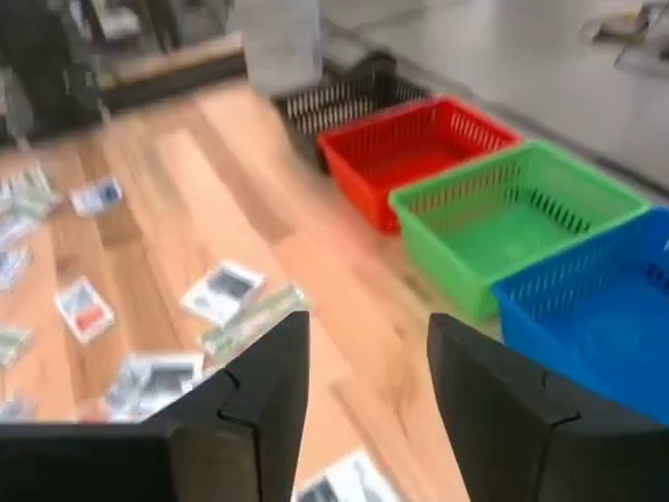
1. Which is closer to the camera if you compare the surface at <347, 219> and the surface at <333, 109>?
The surface at <347, 219>
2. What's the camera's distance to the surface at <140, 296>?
Around 372 millimetres
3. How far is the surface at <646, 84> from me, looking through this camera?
Around 2327 millimetres
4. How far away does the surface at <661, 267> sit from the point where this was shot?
Around 323 millimetres
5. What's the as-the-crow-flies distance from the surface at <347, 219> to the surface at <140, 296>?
Around 192 millimetres
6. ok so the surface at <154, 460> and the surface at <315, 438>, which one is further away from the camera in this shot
The surface at <315, 438>
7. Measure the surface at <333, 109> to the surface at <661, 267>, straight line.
Around 362 millimetres
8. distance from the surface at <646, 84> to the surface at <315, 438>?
Around 2777 millimetres
